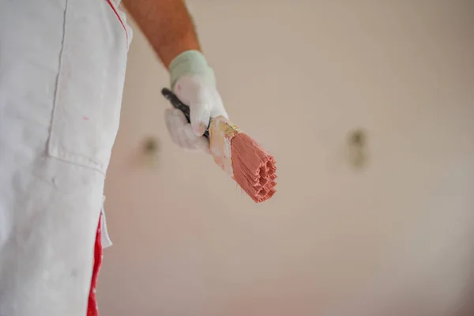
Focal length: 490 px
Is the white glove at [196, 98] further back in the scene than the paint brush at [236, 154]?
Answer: Yes
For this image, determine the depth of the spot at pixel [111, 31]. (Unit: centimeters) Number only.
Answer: 68.5
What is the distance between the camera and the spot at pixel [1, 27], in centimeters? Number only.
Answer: 56.9
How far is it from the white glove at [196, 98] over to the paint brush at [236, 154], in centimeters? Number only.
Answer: 17.2
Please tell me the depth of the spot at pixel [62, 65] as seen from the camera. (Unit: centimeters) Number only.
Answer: 61.1
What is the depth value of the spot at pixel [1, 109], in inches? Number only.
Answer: 22.0
